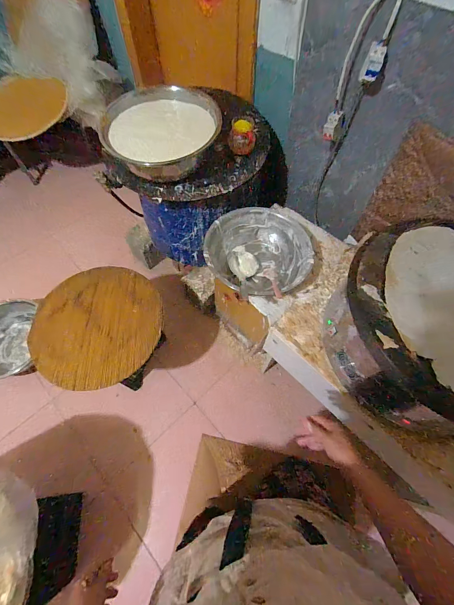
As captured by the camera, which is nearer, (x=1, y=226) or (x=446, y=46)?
(x=446, y=46)

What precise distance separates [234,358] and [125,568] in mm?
933

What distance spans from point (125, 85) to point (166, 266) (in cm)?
118.2

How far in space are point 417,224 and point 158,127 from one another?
3.166 feet

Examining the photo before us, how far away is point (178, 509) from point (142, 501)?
0.519 feet

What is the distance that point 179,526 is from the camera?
3.689 ft

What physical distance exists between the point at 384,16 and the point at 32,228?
6.689ft

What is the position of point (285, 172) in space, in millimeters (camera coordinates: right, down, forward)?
(270, -603, 1278)

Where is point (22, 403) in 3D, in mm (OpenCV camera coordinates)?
(-1143, 563, 1537)

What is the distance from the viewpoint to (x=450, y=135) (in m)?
0.76

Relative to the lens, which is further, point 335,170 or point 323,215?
point 323,215

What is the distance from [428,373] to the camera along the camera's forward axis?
58.8cm

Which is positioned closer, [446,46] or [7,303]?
[446,46]

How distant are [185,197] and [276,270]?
424 millimetres

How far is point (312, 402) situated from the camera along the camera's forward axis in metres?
1.30

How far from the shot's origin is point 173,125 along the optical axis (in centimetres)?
97.6

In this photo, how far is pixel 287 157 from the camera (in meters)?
1.22

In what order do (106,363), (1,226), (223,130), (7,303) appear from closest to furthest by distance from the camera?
(223,130) < (106,363) < (7,303) < (1,226)

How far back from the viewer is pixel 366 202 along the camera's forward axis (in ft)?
3.54

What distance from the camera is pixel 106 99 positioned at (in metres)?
1.73

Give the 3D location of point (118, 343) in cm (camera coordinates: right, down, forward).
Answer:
(-41.1, 15.4, 104.2)

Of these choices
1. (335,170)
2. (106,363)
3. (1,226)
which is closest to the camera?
(106,363)

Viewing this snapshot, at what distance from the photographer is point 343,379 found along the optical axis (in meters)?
0.83
